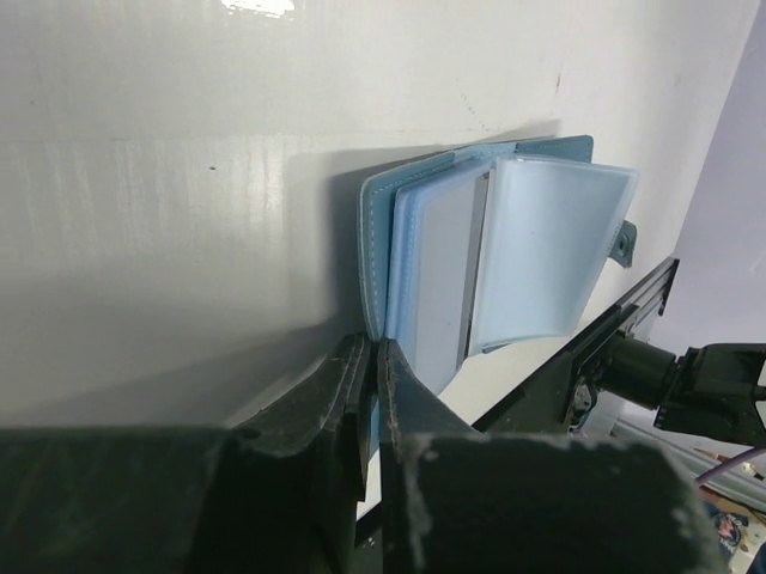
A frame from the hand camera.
Distance from the end of the fingers to the wallet, please. Roughly is fine. Say it as you would aloud.
seven centimetres
